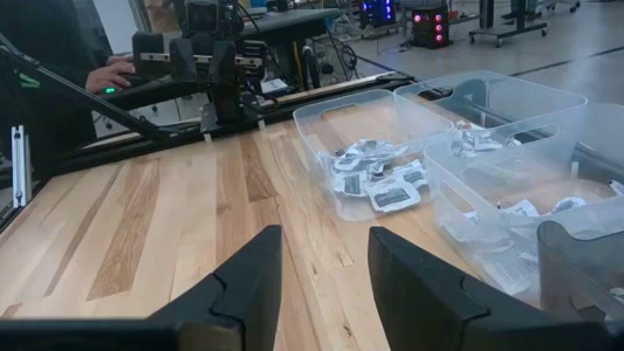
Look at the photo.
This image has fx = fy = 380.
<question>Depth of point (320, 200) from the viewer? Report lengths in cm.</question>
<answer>44.0cm.</answer>
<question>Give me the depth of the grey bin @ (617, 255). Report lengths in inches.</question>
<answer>10.3in.</answer>
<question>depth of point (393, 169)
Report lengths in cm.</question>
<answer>46.4cm.</answer>
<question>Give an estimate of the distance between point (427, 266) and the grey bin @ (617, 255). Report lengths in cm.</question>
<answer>25.5cm.</answer>
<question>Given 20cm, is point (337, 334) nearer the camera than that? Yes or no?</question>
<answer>No.</answer>
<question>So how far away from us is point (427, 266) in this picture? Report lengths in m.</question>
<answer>0.080m.</answer>
